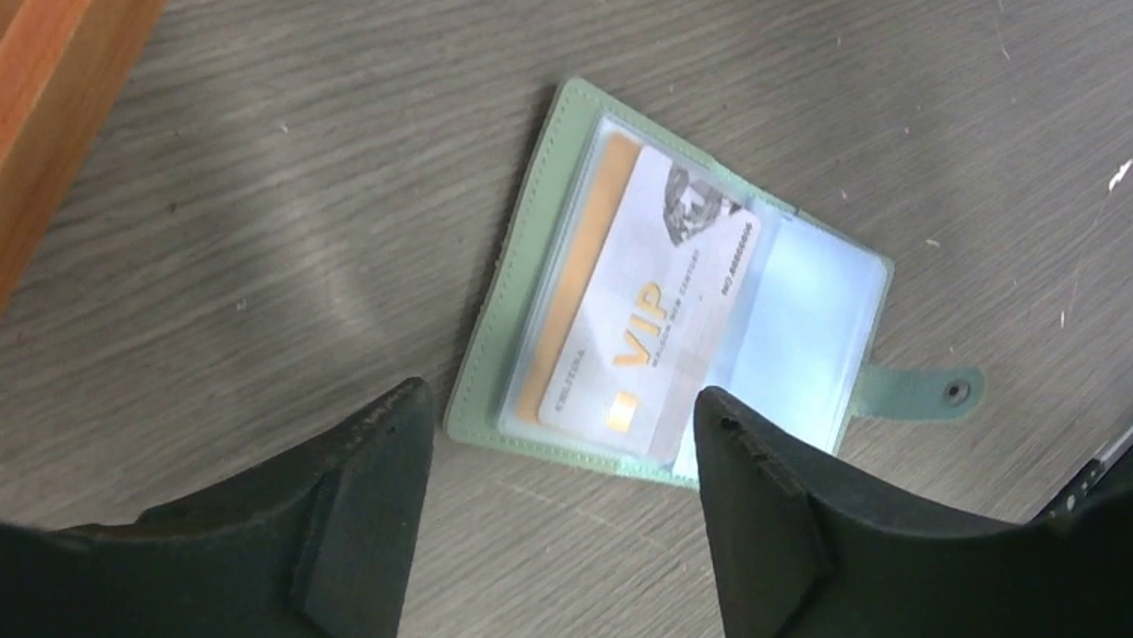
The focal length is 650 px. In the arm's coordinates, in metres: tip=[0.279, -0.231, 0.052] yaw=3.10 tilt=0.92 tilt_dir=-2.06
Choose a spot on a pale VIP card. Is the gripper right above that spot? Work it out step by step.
Pale VIP card: at (667, 279)
Going straight down, the gripper lands at: (507, 374)
Gap right in the image ~ 0.051 m
Gap up in the image ~ 0.024 m
Image right, in the arm's axes = (cos(yaw), sin(yaw)) = (cos(3.10), sin(3.10)) = (-0.999, 0.042)
Image up, in the arm's axes = (-sin(yaw), cos(yaw)) = (-0.042, -0.999)
Move = gap right * image right + gap up * image up = 0.051 * (-0.999, 0.042) + 0.024 * (-0.042, -0.999) = (-0.052, -0.022) m
New position = tip + move = (0.279, -0.231) + (-0.052, -0.022) = (0.227, -0.253) m
Distance to move = sqrt((-0.052)**2 + (-0.022)**2) = 0.056 m
Lined up (within 0.02 m)? 0.056 >= 0.02, so no
